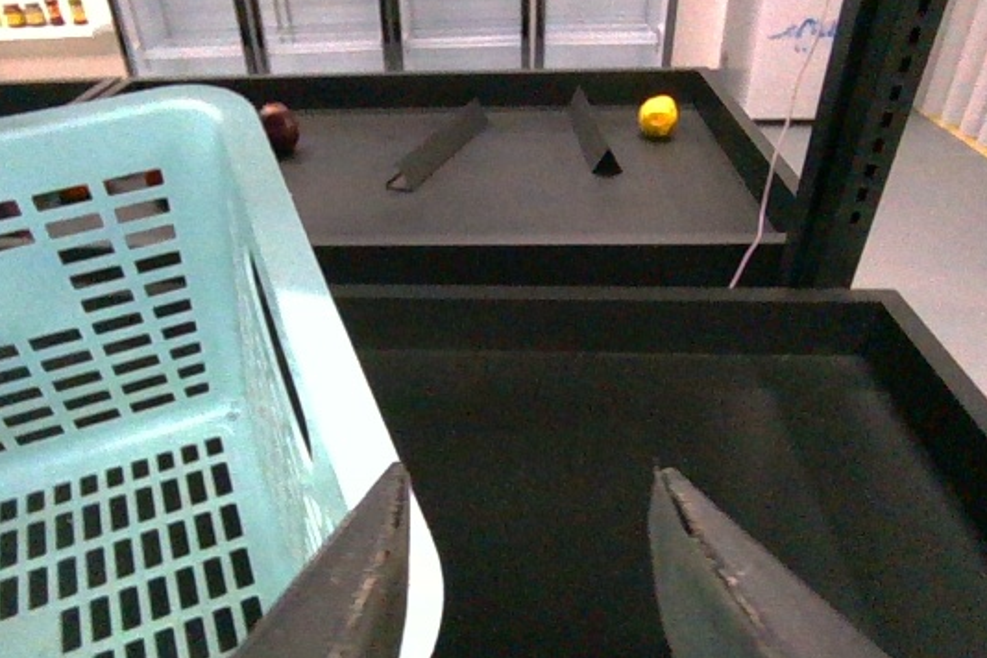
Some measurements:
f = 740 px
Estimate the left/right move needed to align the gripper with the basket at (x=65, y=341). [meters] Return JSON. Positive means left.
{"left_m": 0.209}
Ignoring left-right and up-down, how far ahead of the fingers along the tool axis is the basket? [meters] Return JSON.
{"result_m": 0.234}
